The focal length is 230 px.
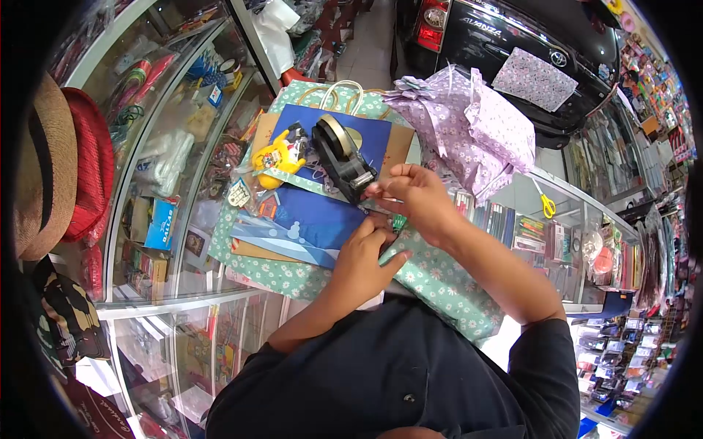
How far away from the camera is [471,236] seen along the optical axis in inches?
9.94

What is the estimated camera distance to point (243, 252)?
40.4cm

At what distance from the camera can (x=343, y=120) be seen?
458 mm

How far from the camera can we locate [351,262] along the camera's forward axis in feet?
1.01

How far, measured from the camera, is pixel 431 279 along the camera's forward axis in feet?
1.11

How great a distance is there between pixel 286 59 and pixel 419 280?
886 millimetres

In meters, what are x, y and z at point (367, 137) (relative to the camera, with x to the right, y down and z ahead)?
(0.016, -0.165, 0.455)

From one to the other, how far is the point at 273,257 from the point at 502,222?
26.68 inches

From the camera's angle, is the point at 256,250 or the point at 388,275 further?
the point at 256,250

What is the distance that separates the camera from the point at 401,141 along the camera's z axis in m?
0.45

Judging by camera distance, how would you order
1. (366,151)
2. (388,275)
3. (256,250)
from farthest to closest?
(366,151) > (256,250) > (388,275)

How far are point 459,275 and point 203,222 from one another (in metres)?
0.75

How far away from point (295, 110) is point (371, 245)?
14.23 inches

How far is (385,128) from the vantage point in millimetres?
457

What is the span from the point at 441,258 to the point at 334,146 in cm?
25.8

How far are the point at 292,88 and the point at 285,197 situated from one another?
30.5 cm

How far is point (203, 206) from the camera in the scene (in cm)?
64.7

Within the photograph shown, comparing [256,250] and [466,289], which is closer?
[466,289]

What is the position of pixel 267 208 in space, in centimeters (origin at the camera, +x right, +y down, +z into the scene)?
(-18.3, -1.4, 42.2)

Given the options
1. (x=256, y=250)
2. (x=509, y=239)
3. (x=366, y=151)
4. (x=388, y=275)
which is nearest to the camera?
(x=388, y=275)

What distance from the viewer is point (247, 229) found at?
40.3 cm

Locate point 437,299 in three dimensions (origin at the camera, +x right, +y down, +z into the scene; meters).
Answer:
(0.125, 0.135, 0.330)
